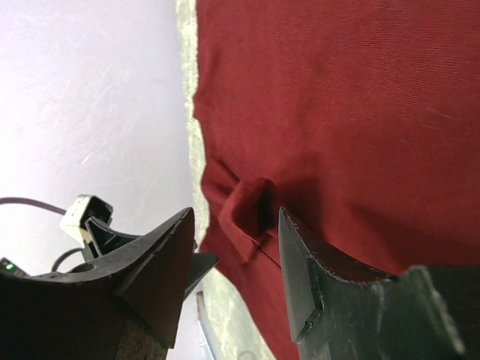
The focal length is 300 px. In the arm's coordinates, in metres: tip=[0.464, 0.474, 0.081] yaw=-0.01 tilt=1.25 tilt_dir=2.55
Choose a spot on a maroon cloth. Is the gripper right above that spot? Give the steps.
Maroon cloth: pixel (337, 108)
Spot straight below the gripper: (321, 200)
Gap right in the image ≈ 0.008 m
Gap up in the image ≈ 0.051 m
Image right, in the arm's axes = (cos(yaw), sin(yaw)) = (cos(-0.01), sin(-0.01)) = (1.000, -0.010)
Image up, in the arm's axes = (-sin(yaw), cos(yaw)) = (0.010, 1.000)
Move = gap right × image right + gap up × image up = 0.008 × (1.000, -0.010) + 0.051 × (0.010, 1.000) = (0.009, 0.051) m
New position = tip + move = (0.464, 0.474) + (0.009, 0.051) = (0.473, 0.525) m
Distance to move = √(0.009² + 0.051²) = 0.052 m
Lined up (within 0.02 m)? 0.052 ≥ 0.02, so no
